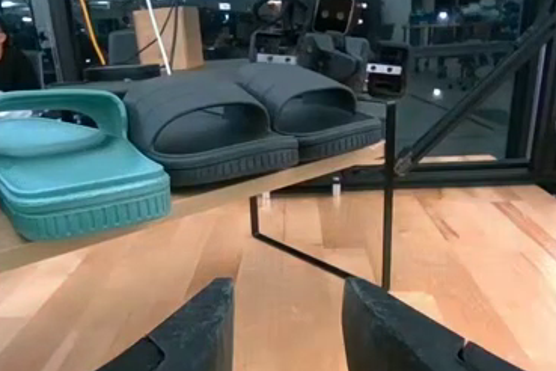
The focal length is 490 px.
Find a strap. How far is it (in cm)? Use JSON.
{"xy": [168, 97], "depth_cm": 32.7}
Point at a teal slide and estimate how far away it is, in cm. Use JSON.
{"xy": [77, 186], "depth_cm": 23.1}
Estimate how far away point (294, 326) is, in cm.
43.4
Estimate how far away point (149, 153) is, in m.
0.31
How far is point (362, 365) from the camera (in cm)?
9.1
